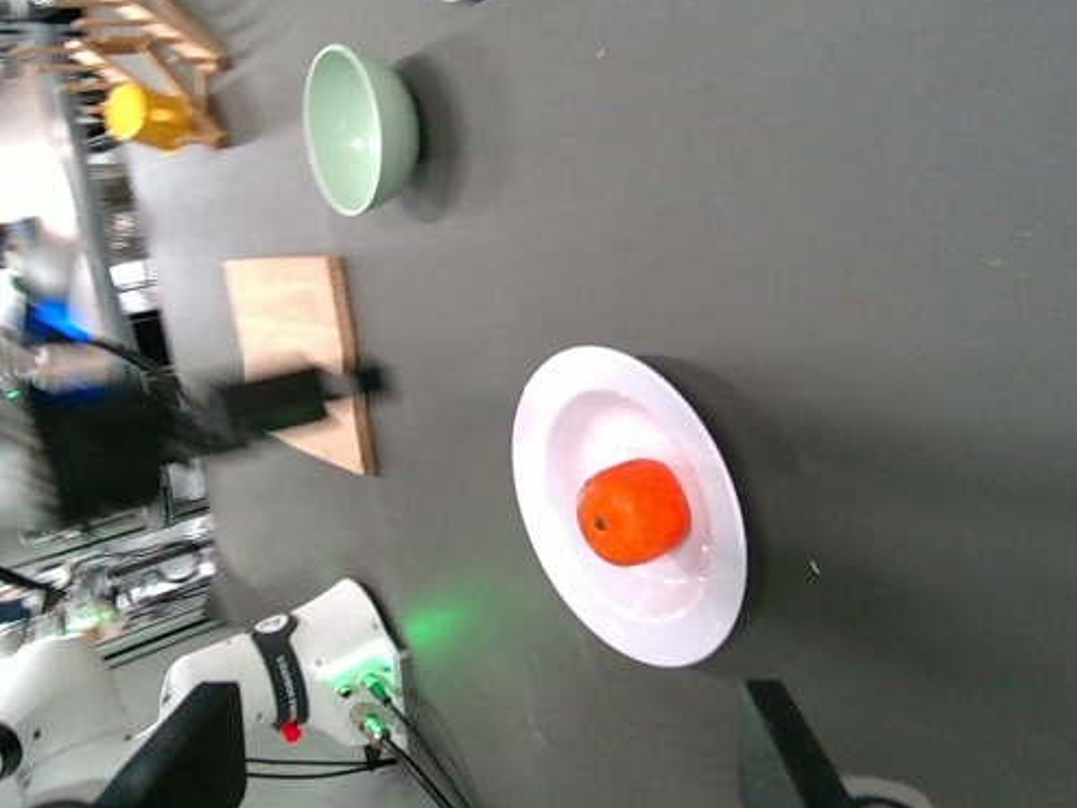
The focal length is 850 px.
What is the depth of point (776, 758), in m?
0.122
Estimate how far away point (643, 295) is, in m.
0.542
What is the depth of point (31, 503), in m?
0.388
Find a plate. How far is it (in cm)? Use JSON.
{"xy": [580, 444], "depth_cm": 61.2}
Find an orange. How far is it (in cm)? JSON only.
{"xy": [632, 514], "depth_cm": 51.9}
